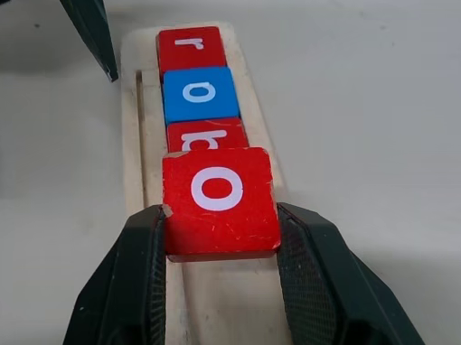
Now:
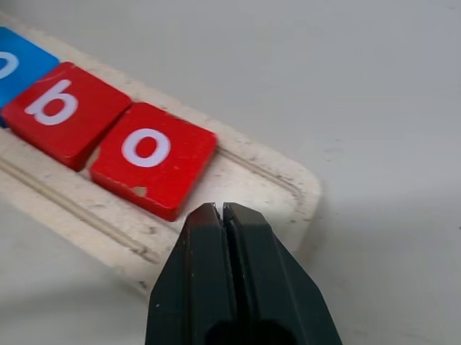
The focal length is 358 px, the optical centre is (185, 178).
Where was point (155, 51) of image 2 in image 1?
[284, 103]
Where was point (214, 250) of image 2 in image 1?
on the gripper
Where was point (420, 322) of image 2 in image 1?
out of view
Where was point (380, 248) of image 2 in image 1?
out of view
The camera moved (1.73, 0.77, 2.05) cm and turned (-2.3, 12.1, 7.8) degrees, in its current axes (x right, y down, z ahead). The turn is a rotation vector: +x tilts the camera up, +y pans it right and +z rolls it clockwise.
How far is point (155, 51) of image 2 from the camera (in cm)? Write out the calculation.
In image 1: (284, 103)
Lens distortion: small
Without the rotation = (284, 103) rotated by (2.3, -12.1, -7.8) degrees = (195, 83)
Shift in x = 195 − 155 = 40 px
Pixels from centre = 195 − 185 = 10 px
Depth = (focal length × move right − pixels from centre × move ahead) / shift = (358 × 1.73 − 10 × 2.05) / 40 = (619.34 − 20.5) / 40 = 598.84 / 40 = 15.0 cm
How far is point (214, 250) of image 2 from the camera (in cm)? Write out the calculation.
In image 1: it moves with the camera, so can't triangulate
Estimated depth ≈ 7.3 cm
